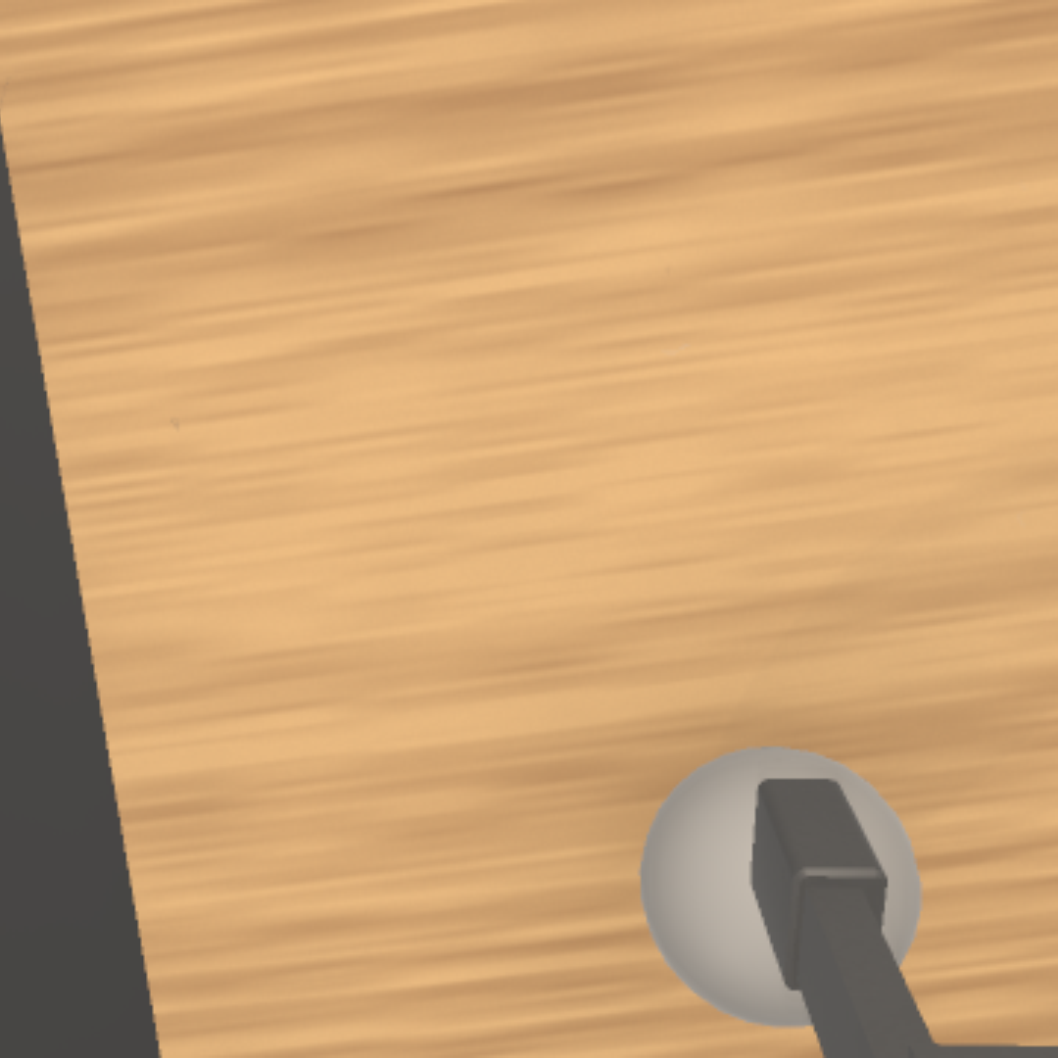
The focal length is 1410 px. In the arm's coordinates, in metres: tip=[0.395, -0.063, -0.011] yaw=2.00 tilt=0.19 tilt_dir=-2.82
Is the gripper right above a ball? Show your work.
Ball: pixel (715, 889)
Going straight down, the gripper lands at: (395, 649)
Offset right in the image ≈ 0.045 m
Offset up in the image ≈ -0.025 m
Image right, in the arm's axes = (cos(yaw), sin(yaw)) = (cos(2.00), sin(2.00)) = (-0.416, 0.909)
Image up, in the arm's axes = (-sin(yaw), cos(yaw)) = (-0.909, -0.416)
Move = offset right · image right + offset up · image up = 0.045 · (-0.416, 0.909) + (-0.025) · (-0.909, -0.416) = (0.004, 0.051) m
New position = tip + move = (0.395, -0.063) + (0.004, 0.051) = (0.399, -0.012) m
Distance to move = √(0.004² + 0.051²) = 0.051 m
Lined up (within 0.02 m)? 0.051 ≥ 0.02, so no
